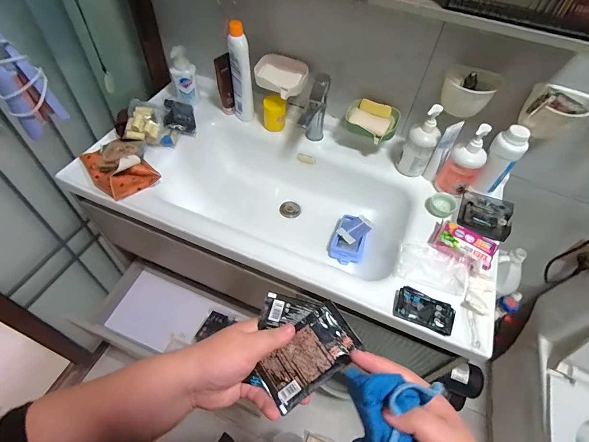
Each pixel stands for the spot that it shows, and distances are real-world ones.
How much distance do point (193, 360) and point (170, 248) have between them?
0.952 meters

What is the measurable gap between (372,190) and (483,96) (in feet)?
1.146

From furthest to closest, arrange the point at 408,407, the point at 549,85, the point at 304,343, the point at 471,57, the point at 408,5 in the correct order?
1. the point at 471,57
2. the point at 549,85
3. the point at 408,5
4. the point at 304,343
5. the point at 408,407

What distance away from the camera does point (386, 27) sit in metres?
0.784

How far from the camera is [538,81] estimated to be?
680 mm

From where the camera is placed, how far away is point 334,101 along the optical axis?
924 millimetres

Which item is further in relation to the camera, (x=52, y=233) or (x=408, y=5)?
(x=52, y=233)

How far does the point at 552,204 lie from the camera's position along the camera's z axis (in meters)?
0.863

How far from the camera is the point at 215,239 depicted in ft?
2.763

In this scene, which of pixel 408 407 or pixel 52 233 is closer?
pixel 408 407

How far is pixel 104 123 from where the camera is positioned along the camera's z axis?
96.9 cm

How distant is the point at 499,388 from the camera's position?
1.208m

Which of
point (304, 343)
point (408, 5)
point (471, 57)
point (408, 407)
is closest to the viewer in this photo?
point (408, 407)

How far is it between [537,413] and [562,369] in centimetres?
14.6

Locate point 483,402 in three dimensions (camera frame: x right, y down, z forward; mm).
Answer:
(723, 692, 1262)

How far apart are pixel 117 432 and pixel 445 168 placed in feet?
2.582

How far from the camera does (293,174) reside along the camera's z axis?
0.964 metres

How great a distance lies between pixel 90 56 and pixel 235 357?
0.889 meters

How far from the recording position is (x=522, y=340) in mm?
1153

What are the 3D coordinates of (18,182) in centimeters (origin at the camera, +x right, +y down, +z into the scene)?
(-66.7, -9.4, 80.3)

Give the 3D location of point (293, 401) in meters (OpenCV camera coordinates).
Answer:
(-0.001, 0.167, 0.306)

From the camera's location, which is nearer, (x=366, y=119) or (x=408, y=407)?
(x=408, y=407)

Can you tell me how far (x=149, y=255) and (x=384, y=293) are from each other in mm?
833
